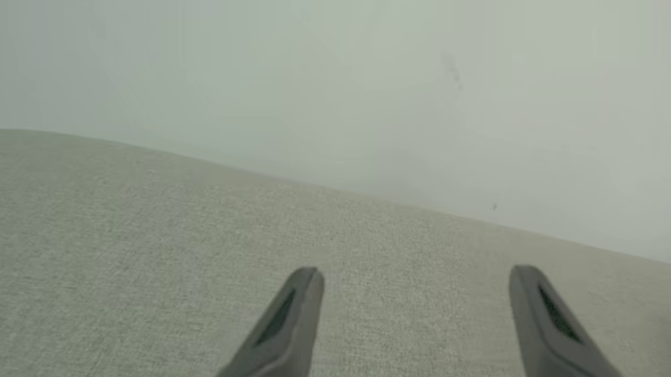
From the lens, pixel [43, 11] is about 60.3 centimeters away.
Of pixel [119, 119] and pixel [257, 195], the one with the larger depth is pixel [119, 119].
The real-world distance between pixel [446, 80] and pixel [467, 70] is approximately 2.9 centimeters.
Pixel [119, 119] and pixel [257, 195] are 37.3 centimeters apart.
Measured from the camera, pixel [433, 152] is 63.7 centimeters away.
